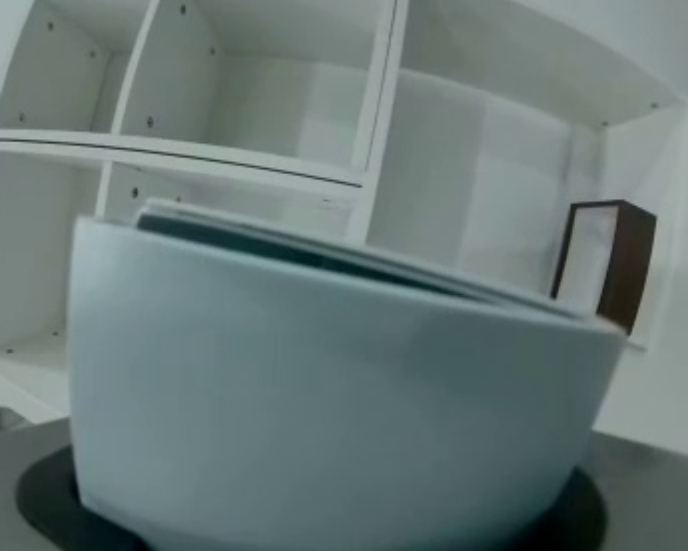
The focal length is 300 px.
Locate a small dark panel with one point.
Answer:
[605, 266]

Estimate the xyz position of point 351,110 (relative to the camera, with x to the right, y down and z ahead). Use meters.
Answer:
(0.022, -0.307, 0.520)

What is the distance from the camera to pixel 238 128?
51.6 centimetres

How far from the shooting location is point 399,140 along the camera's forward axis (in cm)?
54.0

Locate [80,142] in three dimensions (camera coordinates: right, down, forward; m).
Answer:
(-0.340, -0.173, 0.280)

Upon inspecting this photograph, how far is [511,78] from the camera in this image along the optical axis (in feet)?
1.51

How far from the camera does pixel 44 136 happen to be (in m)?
0.27

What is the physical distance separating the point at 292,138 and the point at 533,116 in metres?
0.50

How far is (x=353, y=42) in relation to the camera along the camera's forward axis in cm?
43.0

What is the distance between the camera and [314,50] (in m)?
0.47

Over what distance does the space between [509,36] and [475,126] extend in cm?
19.8

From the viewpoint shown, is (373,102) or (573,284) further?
(573,284)

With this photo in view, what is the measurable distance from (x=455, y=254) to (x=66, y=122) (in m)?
0.85

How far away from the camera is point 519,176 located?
21.96 inches

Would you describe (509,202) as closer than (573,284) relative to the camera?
No

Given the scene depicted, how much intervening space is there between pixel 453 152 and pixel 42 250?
0.88 meters

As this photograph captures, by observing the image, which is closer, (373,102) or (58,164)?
(373,102)

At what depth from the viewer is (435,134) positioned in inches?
21.30
